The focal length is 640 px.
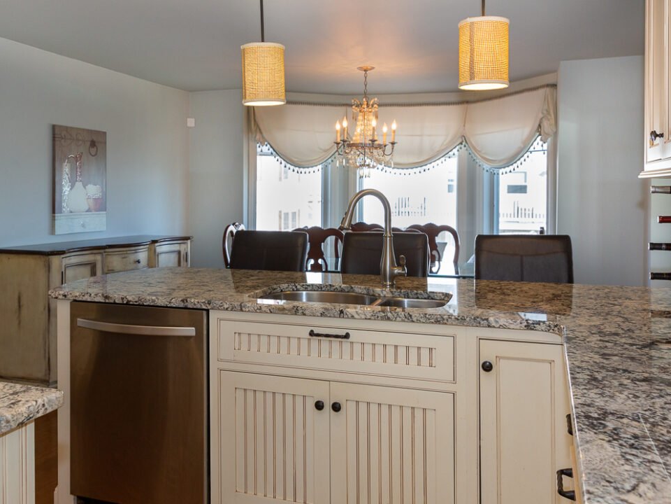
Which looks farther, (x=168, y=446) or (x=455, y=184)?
(x=455, y=184)

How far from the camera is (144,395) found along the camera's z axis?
222 cm

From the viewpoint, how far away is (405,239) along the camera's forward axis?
319 centimetres

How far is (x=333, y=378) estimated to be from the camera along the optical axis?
6.73 ft

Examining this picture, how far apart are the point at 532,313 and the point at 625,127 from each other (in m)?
3.77

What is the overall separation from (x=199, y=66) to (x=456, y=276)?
269 cm

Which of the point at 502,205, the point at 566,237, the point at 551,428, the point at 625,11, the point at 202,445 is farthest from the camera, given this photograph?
the point at 502,205

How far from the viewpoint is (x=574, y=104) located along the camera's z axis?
205 inches

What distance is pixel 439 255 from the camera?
5.60 metres

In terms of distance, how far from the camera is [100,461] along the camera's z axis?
2262 mm

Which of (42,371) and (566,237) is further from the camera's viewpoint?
(42,371)

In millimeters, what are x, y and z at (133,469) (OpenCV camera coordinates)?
(-714, 766, 2230)

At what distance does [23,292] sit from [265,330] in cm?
253

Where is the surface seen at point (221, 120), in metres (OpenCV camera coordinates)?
(-1.12, -1.29, 6.27)

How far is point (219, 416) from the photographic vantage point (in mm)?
2172

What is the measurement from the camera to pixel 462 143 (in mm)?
6352

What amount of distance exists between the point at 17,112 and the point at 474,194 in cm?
414

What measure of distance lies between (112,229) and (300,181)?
213 centimetres

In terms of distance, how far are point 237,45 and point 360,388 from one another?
320 centimetres

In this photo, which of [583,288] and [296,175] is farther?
[296,175]

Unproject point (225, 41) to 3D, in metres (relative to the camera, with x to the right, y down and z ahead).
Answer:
(-0.76, -1.44, 4.38)

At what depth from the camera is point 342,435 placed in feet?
6.72

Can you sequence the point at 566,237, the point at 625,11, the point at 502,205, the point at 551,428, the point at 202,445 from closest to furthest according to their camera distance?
the point at 551,428 < the point at 202,445 < the point at 566,237 < the point at 625,11 < the point at 502,205
